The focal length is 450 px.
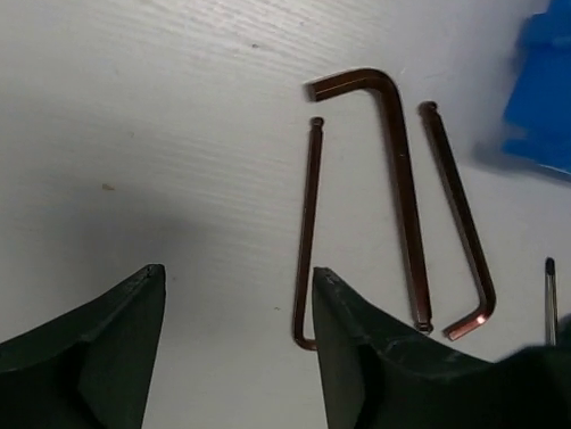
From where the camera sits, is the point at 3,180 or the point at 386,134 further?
the point at 386,134

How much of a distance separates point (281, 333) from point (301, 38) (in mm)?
171

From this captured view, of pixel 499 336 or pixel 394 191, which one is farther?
pixel 499 336

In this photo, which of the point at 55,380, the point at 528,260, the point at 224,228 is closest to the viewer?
the point at 55,380

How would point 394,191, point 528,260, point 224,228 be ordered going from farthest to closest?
point 528,260
point 394,191
point 224,228

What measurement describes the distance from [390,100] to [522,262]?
0.508 feet

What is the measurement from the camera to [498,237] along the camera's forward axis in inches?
11.75

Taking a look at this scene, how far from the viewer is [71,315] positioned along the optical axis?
3.80 inches

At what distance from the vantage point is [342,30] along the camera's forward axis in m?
0.230

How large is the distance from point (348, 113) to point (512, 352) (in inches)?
8.83

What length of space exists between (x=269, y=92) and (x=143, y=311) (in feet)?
0.483

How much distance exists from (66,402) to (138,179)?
0.564ft

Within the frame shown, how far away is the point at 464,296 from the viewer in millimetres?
307

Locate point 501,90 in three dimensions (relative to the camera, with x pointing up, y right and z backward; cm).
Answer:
(7.1, 12.3, -26.5)

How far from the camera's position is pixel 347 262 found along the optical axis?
274 mm

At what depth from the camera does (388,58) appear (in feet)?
0.791

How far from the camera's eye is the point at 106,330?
0.088m

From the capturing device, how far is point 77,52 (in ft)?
0.658

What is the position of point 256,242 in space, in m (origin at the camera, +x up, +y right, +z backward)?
(-0.016, -0.017, -0.254)

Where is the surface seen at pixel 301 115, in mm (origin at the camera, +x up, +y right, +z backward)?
(52, 8, -238)

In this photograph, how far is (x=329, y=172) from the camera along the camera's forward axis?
0.829ft

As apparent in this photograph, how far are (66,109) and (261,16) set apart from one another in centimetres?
10.4

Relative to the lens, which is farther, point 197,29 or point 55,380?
point 197,29
